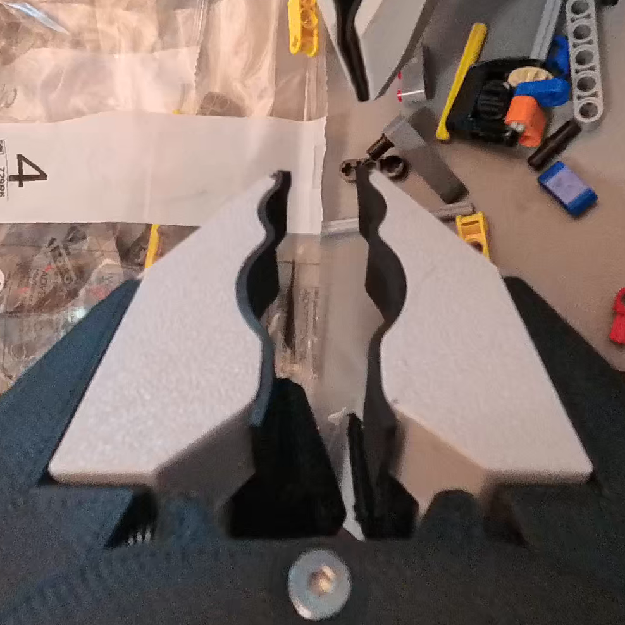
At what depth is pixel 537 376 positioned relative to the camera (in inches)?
3.02

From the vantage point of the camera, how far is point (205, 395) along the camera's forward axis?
7.5 centimetres

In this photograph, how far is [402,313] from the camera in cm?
8.7

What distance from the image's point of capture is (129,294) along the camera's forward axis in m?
0.092

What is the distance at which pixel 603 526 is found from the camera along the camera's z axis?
6.1cm

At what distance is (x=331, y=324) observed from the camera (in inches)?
7.00

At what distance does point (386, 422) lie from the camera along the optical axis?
0.073m

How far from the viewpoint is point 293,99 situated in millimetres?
179
